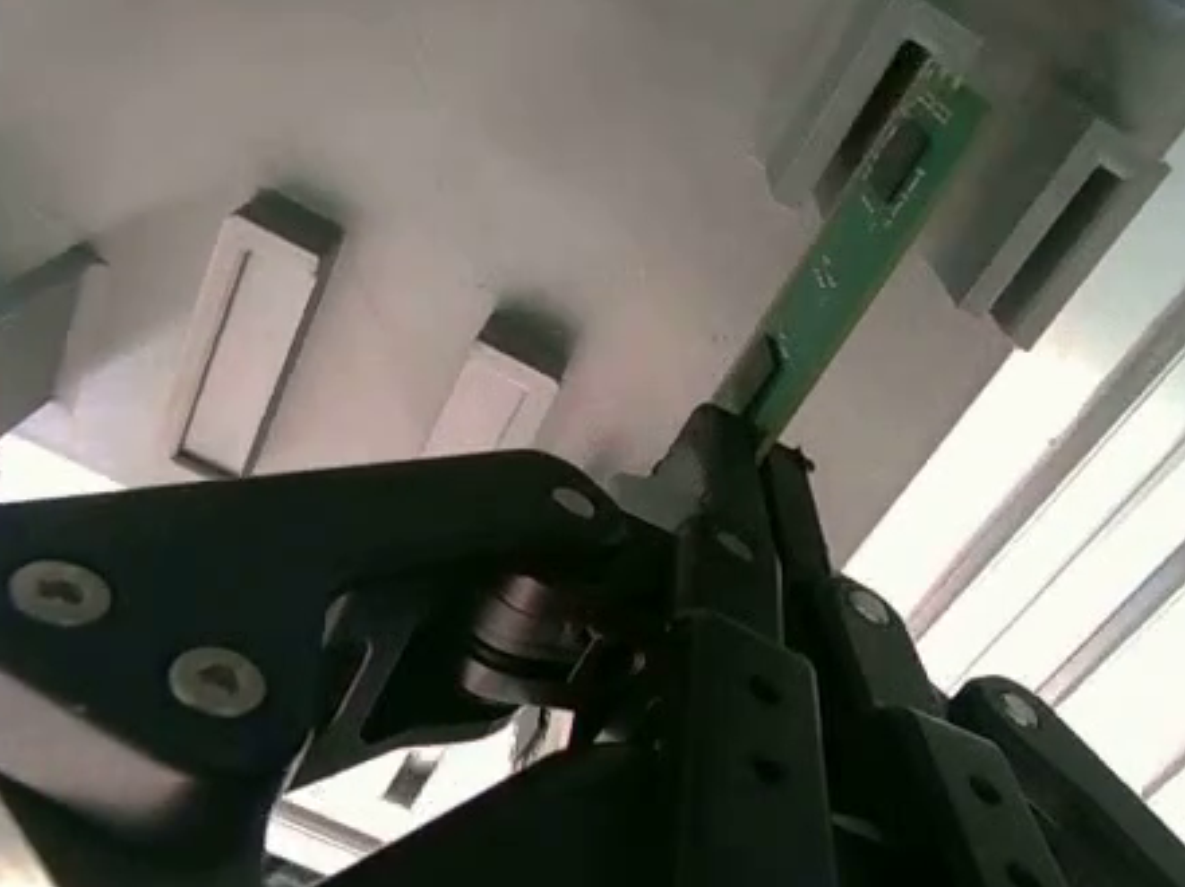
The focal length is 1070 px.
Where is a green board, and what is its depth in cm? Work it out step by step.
Location: (904, 170)
Endpoints: (751, 418), (961, 83)
Apparent size = sqrt((961 - 751)^2 + (418 - 83)^2) = 395 px
Actual size: about 5.6 cm
Depth = focal length * actual size / apparent size = 1070 * 5.6 / 395 = 15.2 cm
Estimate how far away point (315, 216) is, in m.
0.19
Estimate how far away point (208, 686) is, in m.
0.07
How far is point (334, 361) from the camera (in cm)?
20.8
